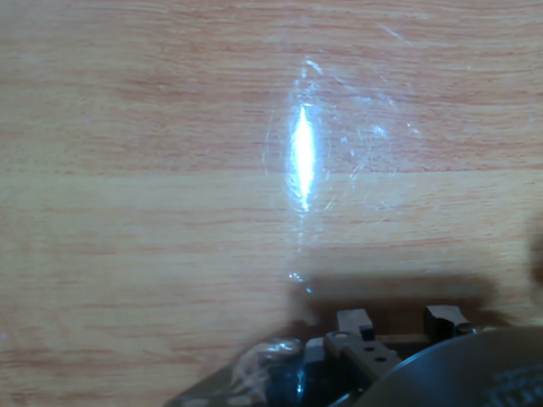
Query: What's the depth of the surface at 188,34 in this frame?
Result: 251mm, roughly.
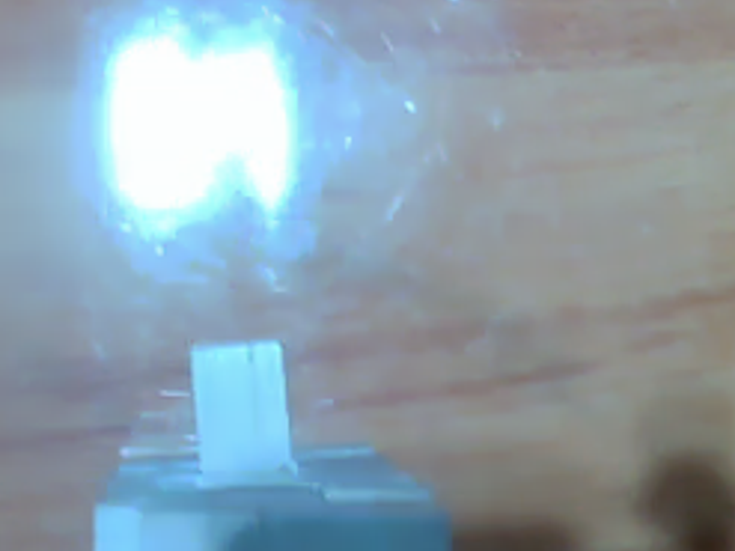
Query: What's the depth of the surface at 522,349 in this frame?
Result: 405mm, roughly.
